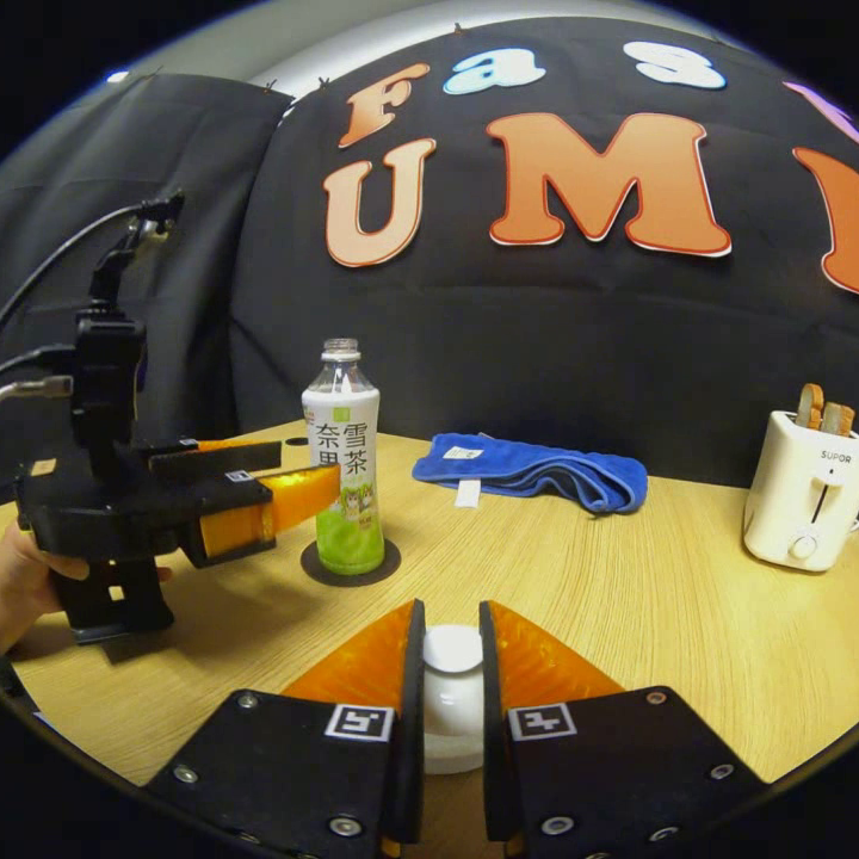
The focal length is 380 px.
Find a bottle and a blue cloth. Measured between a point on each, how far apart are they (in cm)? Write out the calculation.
Bottle: at (340, 401), depth ~ 23.9 cm
Blue cloth: at (520, 469), depth ~ 49.3 cm
Difference across the image ~ 18.1 cm
Depth difference = 49.3 - 23.9 = 25.4 cm
Distance = sqrt(difference across the image**2 + depth difference**2) = sqrt(18.1**2 + 25.4**2) = 31.2 cm
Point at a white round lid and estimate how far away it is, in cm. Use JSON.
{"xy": [451, 642], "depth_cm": 11.8}
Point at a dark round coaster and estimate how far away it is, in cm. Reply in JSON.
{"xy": [314, 568], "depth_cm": 30.3}
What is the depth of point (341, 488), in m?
0.262
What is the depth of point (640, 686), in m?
0.166
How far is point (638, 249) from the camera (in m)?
0.413
